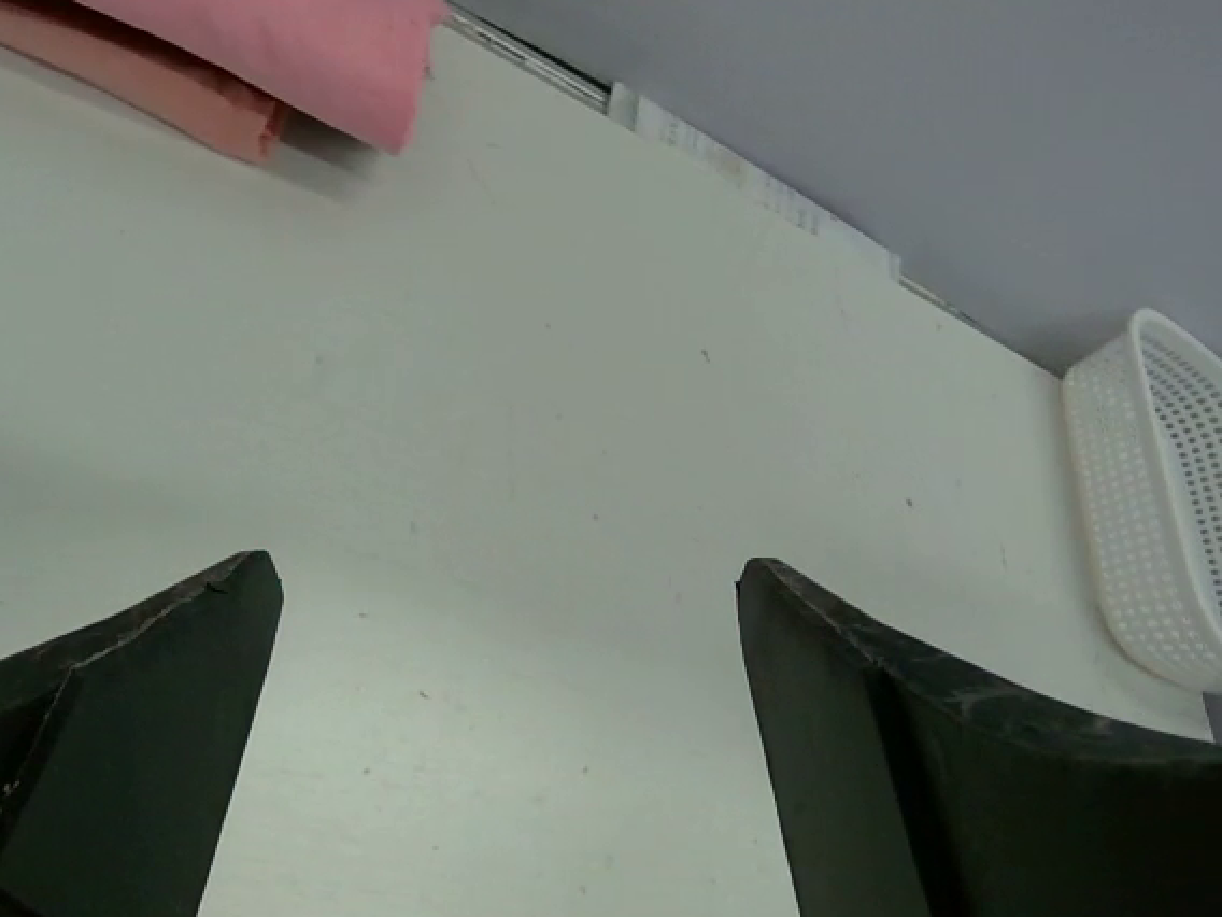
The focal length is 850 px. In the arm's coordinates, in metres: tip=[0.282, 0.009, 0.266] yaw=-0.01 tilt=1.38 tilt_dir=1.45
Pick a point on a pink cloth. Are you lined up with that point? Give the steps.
Pink cloth: at (328, 31)
Where the gripper would land, going straight down: (211, 757)
Offset right in the image ≈ -0.022 m, after correcting for the viewing angle (in raw pixels, the point is right of the landing spot)
Offset up in the image ≈ 0.319 m
Image right, in the arm's axes = (cos(yaw), sin(yaw)) = (cos(-0.01), sin(-0.01)) = (1.000, -0.010)
Image up, in the arm's axes = (-sin(yaw), cos(yaw)) = (0.010, 1.000)
Move = offset right × image right + offset up × image up = -0.022 × (1.000, -0.010) + 0.319 × (0.010, 1.000) = (-0.019, 0.319) m
Target = tip + move = (0.282, 0.009) + (-0.019, 0.319) = (0.263, 0.328) m
Length of the move = √((-0.019)² + 0.319²) = 0.320 m
Lined up (within 0.02 m)? 0.320 ≥ 0.02, so no
